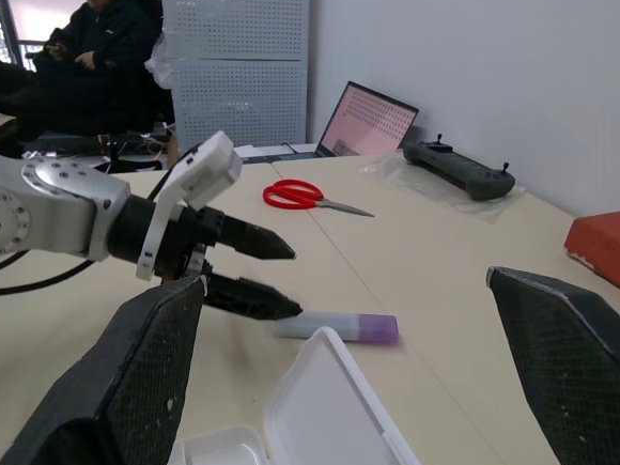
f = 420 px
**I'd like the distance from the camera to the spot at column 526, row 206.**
~67.4 centimeters

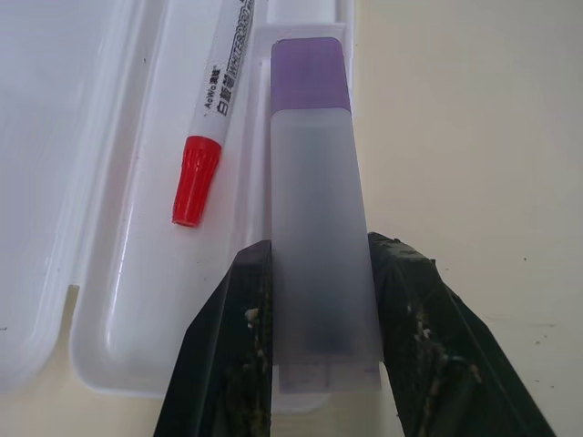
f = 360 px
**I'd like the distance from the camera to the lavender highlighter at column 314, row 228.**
~9.2 centimeters

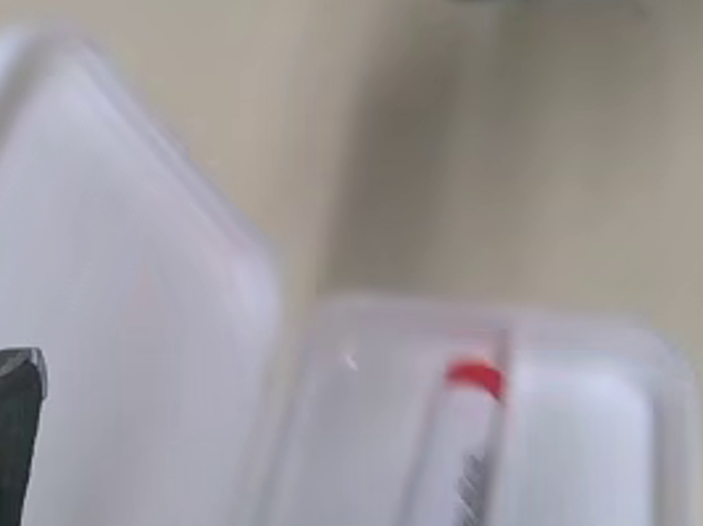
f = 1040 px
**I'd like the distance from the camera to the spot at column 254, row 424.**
~23.1 centimeters

